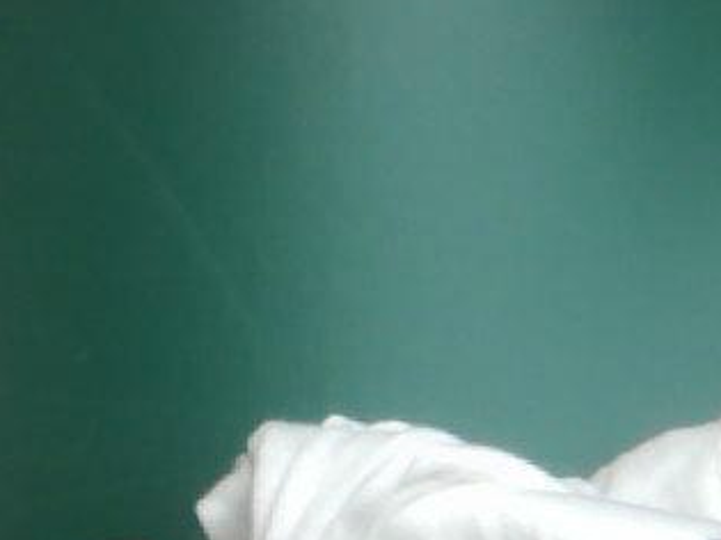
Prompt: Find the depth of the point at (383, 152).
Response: It's 272 mm away.

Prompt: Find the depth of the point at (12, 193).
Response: It's 264 mm away.

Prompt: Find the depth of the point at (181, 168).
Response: It's 269 mm away.

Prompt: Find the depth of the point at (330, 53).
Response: It's 286 mm away.

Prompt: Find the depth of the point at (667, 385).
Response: It's 241 mm away.

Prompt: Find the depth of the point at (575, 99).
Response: It's 281 mm away.

